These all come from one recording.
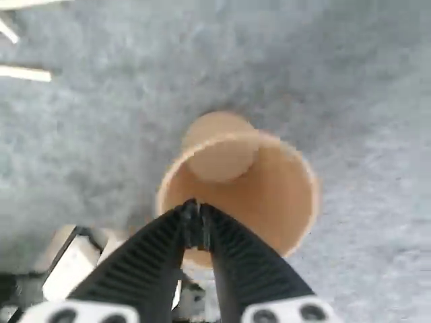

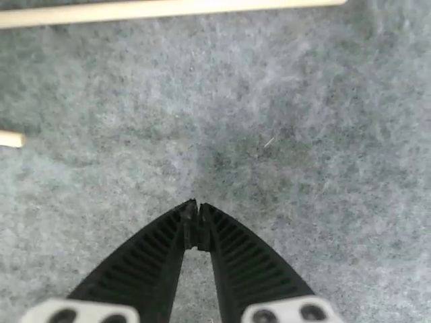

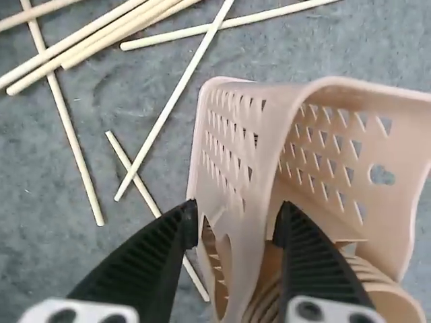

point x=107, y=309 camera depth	3 inches.
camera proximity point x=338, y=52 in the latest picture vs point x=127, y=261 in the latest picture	Point x=127, y=261 in the latest picture.
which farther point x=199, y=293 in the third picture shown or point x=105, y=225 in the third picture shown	Point x=199, y=293 in the third picture shown.
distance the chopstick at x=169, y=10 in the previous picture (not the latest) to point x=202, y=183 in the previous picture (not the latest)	3 inches.
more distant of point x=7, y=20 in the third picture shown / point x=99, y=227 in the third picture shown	Point x=99, y=227 in the third picture shown.
